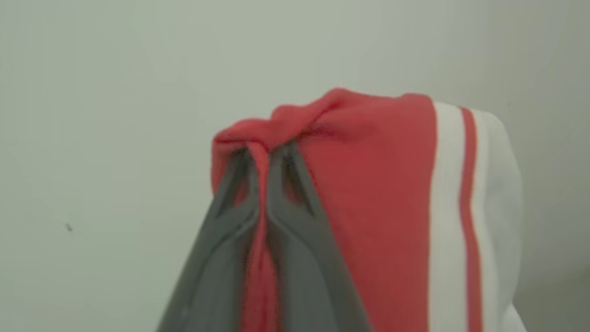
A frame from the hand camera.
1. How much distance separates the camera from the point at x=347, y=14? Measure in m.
~0.516 m
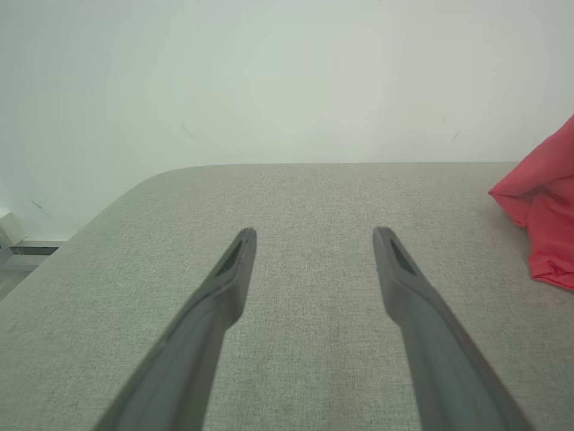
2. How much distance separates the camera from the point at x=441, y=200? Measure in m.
~0.340 m
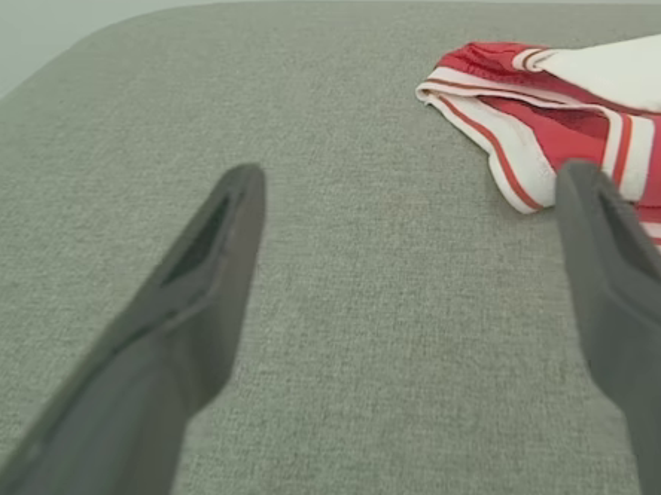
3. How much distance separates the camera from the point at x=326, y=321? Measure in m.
~0.266 m
